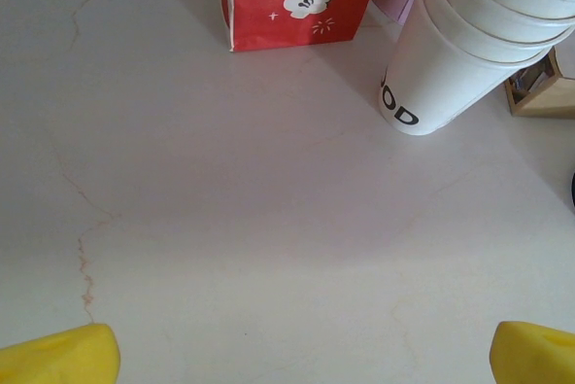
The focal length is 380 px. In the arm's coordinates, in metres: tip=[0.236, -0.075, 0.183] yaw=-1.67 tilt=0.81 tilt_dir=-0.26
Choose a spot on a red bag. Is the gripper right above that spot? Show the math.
Red bag: at (276, 7)
Going straight down, the gripper lands at: (263, 341)
Error right in the image ≈ 0.002 m
Error up in the image ≈ 0.226 m
Image right, in the arm's axes = (cos(yaw), sin(yaw)) = (cos(-1.67), sin(-1.67)) = (-0.099, -0.995)
Image up, in the arm's axes = (-sin(yaw), cos(yaw)) = (0.995, -0.099)
Move = error right · image right + error up · image up = 0.002 · (-0.099, -0.995) + 0.226 · (0.995, -0.099) = (0.225, -0.024) m
New position = tip + move = (0.236, -0.075) + (0.225, -0.024) = (0.461, -0.099) m
Length of the move = √(0.225² + (-0.024)²) = 0.226 m
Lined up (within 0.02 m)? 0.226 ≥ 0.02, so no
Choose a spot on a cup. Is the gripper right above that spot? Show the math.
Cup: at (434, 80)
Going straight down, the gripper lands at: (263, 341)
Error right in the image ≈ 0.100 m
Error up in the image ≈ 0.155 m
Image right, in the arm's axes = (cos(yaw), sin(yaw)) = (cos(-1.67), sin(-1.67)) = (-0.099, -0.995)
Image up, in the arm's axes = (-sin(yaw), cos(yaw)) = (0.995, -0.099)
Move = error right · image right + error up · image up = 0.100 · (-0.099, -0.995) + 0.155 · (0.995, -0.099) = (0.144, -0.115) m
New position = tip + move = (0.236, -0.075) + (0.144, -0.115) = (0.380, -0.190) m
Length of the move = √(0.144² + (-0.115)²) = 0.184 m
Lined up (within 0.02 m)? 0.184 ≥ 0.02, so no
